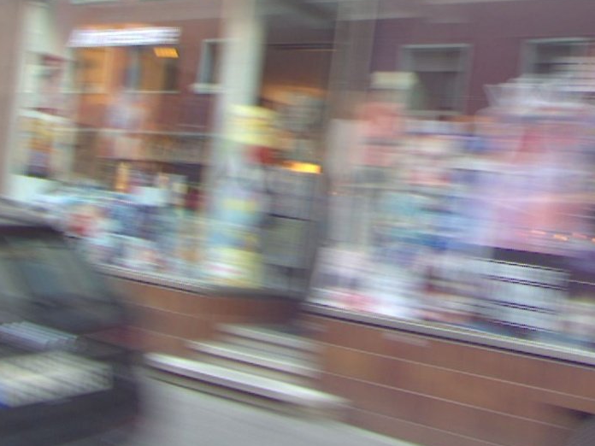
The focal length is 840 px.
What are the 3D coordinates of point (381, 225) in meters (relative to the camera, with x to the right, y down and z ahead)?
(0.66, 0.02, 6.57)

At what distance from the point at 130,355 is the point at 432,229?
2701 millimetres

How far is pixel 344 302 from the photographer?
6.35m

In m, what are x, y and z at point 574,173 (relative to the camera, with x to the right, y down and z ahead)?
(1.80, -0.32, 5.32)

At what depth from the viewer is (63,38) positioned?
960 cm

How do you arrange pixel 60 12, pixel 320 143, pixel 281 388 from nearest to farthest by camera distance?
pixel 281 388, pixel 320 143, pixel 60 12

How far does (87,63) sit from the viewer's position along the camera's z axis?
35.4ft

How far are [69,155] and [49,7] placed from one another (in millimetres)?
1602

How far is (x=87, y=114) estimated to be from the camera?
10.8 m

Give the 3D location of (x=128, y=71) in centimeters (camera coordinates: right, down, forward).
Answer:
(-171, -151, 933)

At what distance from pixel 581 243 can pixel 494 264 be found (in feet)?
2.07

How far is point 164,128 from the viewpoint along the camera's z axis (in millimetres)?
11198

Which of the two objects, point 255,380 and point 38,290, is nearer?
point 38,290

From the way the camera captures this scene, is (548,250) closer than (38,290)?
No

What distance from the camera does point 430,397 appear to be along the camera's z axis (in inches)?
223

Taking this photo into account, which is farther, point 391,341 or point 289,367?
point 289,367

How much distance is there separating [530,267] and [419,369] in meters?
1.05

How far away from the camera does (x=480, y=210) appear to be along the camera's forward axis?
5.78m

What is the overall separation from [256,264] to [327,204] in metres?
0.86

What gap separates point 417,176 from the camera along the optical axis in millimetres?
6219

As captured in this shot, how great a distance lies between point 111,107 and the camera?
9.47 meters

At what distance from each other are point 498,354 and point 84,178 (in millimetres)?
5544

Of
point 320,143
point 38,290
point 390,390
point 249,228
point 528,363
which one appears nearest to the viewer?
point 38,290
